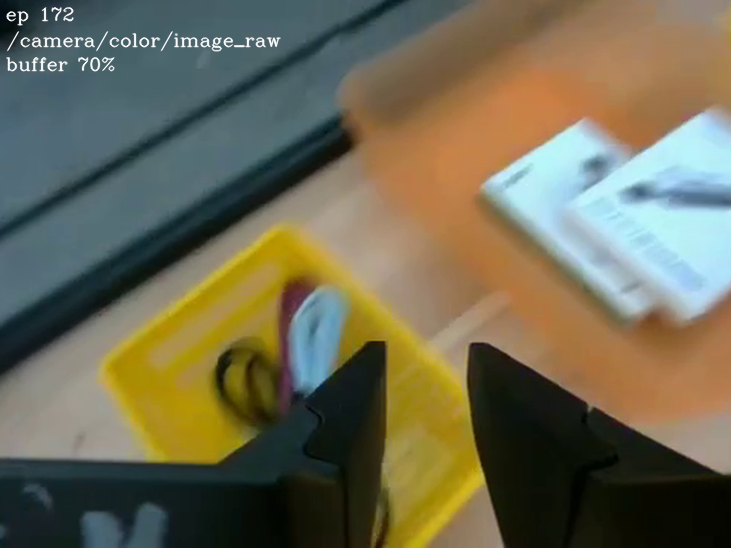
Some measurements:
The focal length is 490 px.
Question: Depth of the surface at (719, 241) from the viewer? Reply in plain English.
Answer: From where the picture was taken, the surface at (719, 241) is about 25.1 centimetres away.

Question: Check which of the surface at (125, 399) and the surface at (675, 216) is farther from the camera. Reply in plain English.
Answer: From the camera's viewpoint, the farther of the surface at (125, 399) and the surface at (675, 216) is the surface at (675, 216).

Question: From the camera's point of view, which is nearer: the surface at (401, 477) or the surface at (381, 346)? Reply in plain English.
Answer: Between the surface at (401, 477) and the surface at (381, 346), the lens is nearest to the surface at (381, 346).

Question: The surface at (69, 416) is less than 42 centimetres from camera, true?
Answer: Yes.

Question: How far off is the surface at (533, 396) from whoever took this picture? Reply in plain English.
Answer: The range from the camera to the surface at (533, 396) is 7.7 centimetres.

